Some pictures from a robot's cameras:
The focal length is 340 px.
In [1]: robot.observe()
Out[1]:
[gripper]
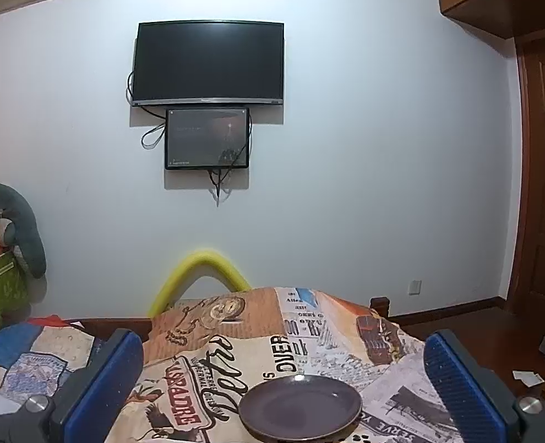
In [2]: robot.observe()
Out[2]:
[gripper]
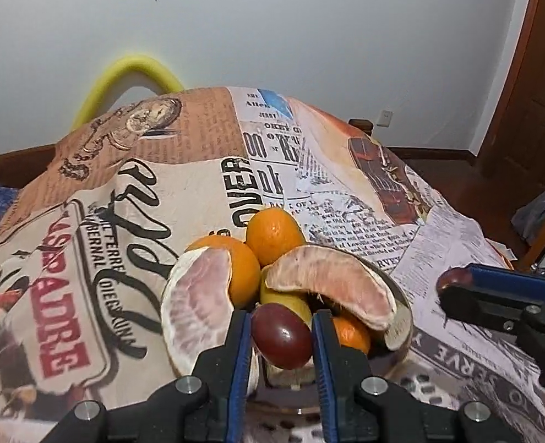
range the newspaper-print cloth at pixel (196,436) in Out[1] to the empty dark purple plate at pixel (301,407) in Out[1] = 0.18 m
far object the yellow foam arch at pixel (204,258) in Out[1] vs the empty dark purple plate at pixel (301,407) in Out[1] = the yellow foam arch
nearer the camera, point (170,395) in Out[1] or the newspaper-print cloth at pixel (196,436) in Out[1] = the newspaper-print cloth at pixel (196,436) in Out[1]
